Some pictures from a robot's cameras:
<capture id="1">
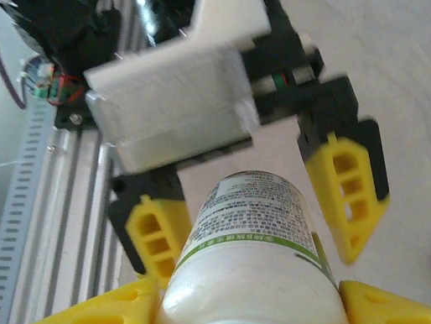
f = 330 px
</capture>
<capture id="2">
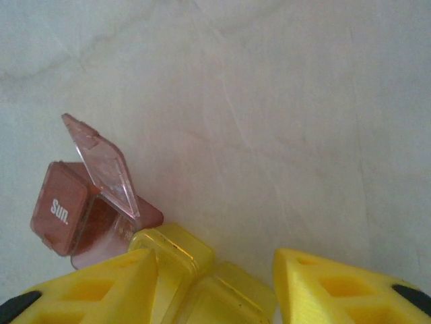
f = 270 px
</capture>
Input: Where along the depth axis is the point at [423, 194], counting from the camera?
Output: 8.3 centimetres
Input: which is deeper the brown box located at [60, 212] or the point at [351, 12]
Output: the brown box located at [60, 212]
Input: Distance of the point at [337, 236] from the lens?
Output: 9.3 centimetres
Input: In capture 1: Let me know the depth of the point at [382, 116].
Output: 38.3 centimetres
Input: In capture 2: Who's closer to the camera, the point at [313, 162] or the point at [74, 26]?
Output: the point at [313, 162]
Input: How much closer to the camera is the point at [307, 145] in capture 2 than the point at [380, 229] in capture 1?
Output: 24.0 centimetres
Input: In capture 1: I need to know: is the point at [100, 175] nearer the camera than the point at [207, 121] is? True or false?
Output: false
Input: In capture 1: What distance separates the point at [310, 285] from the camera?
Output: 7.0 centimetres
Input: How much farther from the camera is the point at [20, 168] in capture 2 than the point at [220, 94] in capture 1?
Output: 8.5 centimetres
